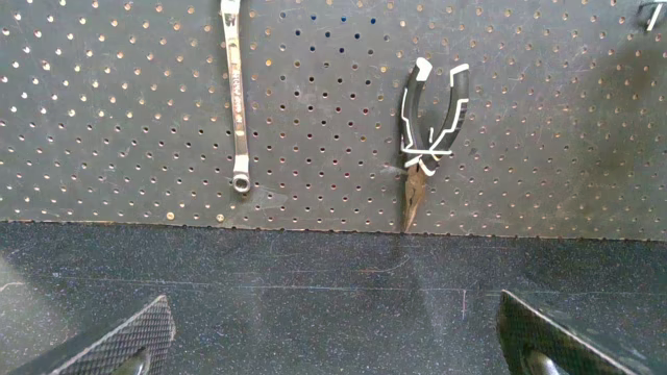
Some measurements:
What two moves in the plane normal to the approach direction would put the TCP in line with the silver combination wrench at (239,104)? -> 93 mm left, 6 mm up.
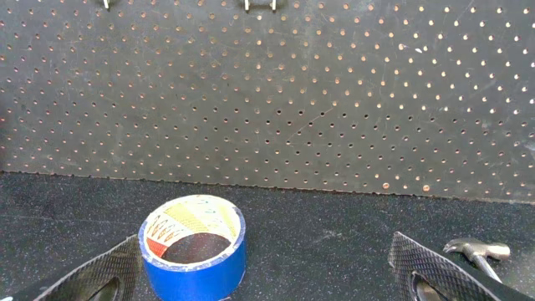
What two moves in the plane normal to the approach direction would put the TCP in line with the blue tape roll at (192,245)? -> 79 mm left, 145 mm down.
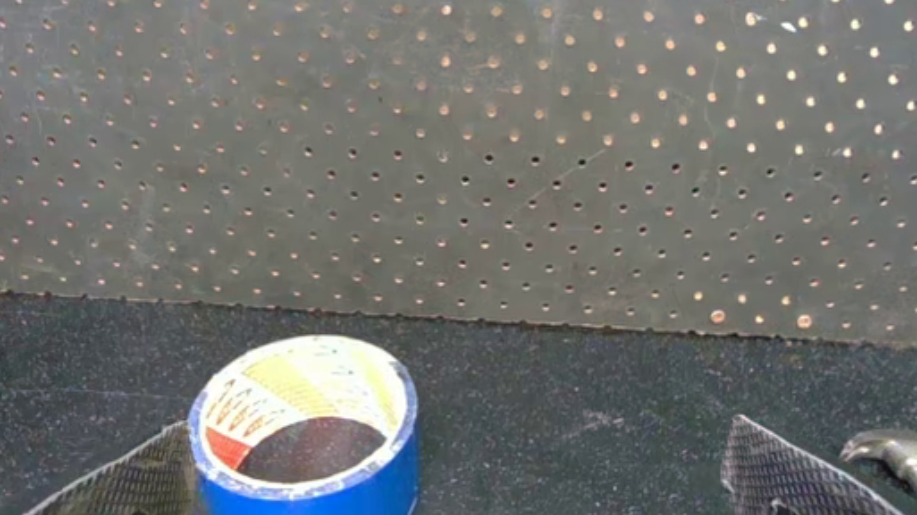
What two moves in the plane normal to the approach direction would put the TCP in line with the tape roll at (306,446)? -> 77 mm left, 145 mm down.
